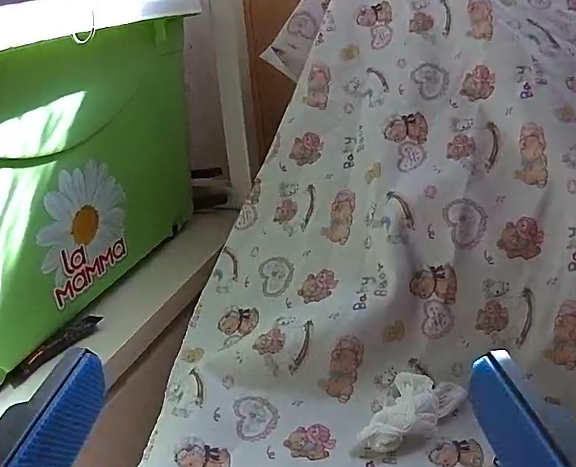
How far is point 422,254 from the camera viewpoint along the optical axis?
1.127 ft

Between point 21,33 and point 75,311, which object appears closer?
point 21,33

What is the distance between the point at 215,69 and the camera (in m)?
0.577

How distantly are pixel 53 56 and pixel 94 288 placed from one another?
216 millimetres

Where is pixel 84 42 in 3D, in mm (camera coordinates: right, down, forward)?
(-164, -153, 337)

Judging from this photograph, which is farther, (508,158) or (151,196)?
(151,196)

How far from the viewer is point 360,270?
1.192ft

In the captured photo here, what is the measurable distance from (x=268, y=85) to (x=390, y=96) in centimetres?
21.2

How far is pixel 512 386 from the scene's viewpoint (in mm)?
86

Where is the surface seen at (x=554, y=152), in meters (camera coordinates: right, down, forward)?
(0.192, -0.057, 0.300)

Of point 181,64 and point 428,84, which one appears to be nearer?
point 428,84

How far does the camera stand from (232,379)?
1.127 feet

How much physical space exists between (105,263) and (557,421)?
0.422m

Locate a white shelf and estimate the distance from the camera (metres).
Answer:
(133, 315), 0.422 metres

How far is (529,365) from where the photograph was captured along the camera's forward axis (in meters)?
0.301

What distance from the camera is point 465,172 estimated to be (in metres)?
0.336

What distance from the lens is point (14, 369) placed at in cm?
34.5

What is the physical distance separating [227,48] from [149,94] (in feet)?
0.410
